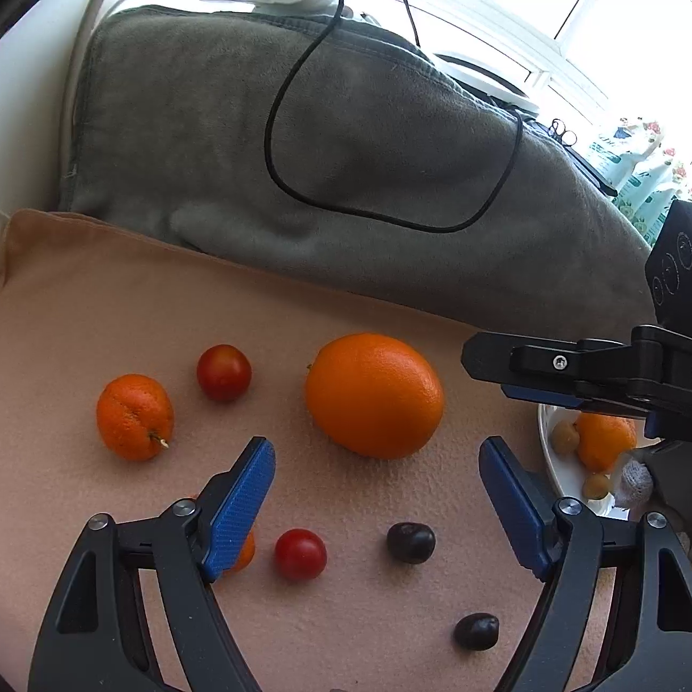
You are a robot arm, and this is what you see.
Operator: Is the large orange at x=373, y=395 narrower than 110 millimeters or not?
Robot: Yes.
Operator: Horizontally in the photo, is the path from the white plate at x=565, y=469 to the peach cloth at x=122, y=301 to the right or to the left?
Robot: Left.
Operator: Would a robot that picked up the large orange at x=373, y=395 and carried it to the white plate at x=565, y=469 need to move it farther from the camera or closer to the camera?
Robot: Farther.
Operator: To bring the large orange at x=373, y=395 to the white plate at x=565, y=469, should the robot move it toward the left or the right side of the image?
Robot: Right.
Operator: Moving the white plate at x=565, y=469 toward the peach cloth at x=122, y=301: up or down, as seen in the picture?
Robot: Up.
